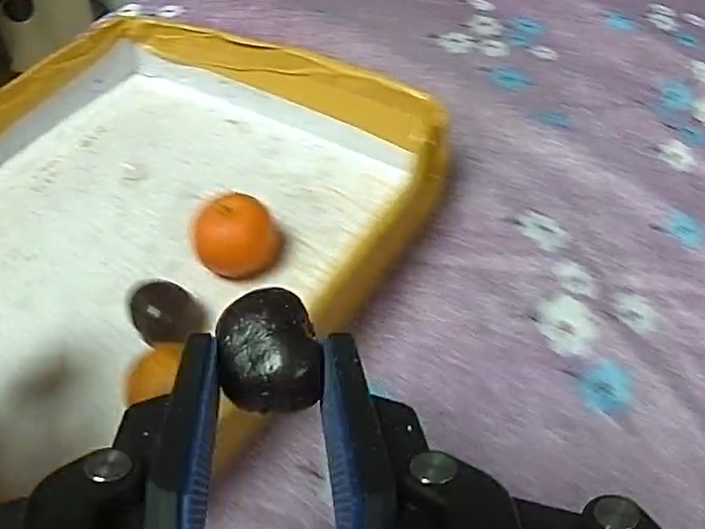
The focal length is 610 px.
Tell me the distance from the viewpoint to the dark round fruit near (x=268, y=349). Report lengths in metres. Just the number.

0.107

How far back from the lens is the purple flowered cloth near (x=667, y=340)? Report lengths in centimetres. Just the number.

18.8

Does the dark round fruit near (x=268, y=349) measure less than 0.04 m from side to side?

yes

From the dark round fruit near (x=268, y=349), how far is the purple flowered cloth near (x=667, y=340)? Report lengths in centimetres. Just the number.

17.3

